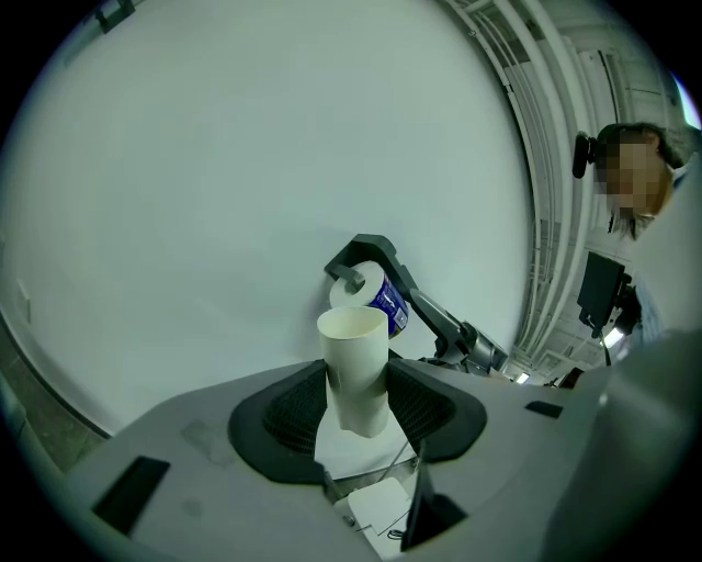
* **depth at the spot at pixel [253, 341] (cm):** 27.8
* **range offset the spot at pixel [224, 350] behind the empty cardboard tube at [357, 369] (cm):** 15.7
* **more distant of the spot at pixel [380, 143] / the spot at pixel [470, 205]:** spot at pixel [470, 205]
